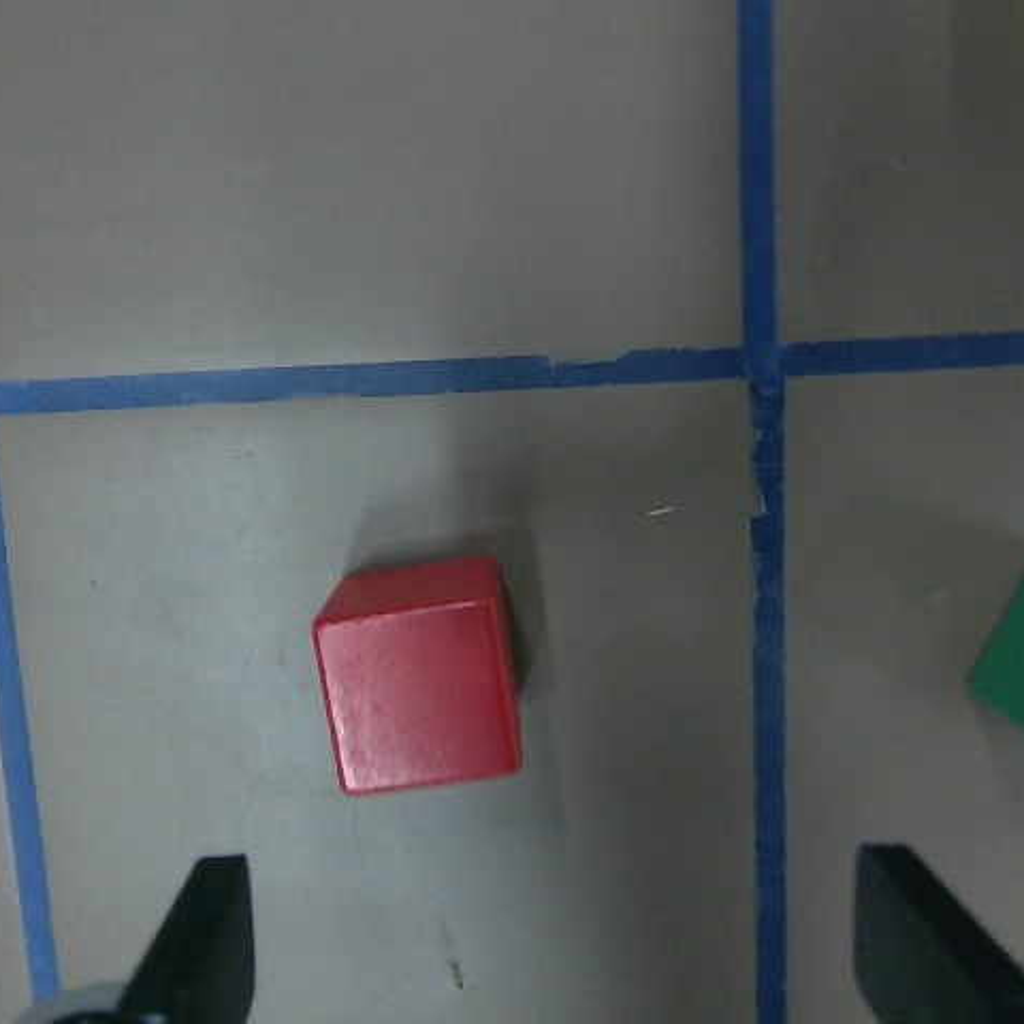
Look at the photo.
| the red block width (mm) | 49 |
